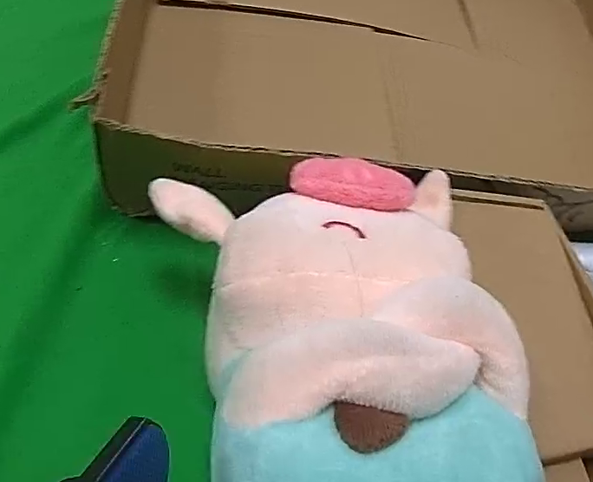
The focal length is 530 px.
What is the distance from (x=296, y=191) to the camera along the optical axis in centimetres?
16.9

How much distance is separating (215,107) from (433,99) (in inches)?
5.82

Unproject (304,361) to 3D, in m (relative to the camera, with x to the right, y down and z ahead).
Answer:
(0.002, 0.027, 0.119)

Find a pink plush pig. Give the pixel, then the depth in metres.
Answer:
(374, 404), 0.115 metres

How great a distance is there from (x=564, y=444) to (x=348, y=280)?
0.106 metres

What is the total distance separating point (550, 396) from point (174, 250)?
0.187 m

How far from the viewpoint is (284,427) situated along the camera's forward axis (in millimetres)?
114

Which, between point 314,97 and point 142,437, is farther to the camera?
point 314,97

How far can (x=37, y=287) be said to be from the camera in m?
0.234

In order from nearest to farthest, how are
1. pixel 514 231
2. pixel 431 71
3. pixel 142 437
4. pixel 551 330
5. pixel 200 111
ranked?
1. pixel 142 437
2. pixel 551 330
3. pixel 514 231
4. pixel 200 111
5. pixel 431 71

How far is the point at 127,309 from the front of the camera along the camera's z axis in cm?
23.6

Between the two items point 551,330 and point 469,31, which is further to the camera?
point 469,31

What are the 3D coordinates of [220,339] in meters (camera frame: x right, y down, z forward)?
(-0.023, 0.029, 0.157)

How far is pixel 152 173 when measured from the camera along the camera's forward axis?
23.5 cm

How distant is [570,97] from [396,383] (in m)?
0.372

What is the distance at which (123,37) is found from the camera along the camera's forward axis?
9.96 inches

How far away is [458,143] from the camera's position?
0.331 meters

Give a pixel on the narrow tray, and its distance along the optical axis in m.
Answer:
(566,413), 0.175 m

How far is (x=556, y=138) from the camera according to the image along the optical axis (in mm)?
360

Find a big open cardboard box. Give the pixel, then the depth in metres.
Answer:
(384, 48), 0.357 metres
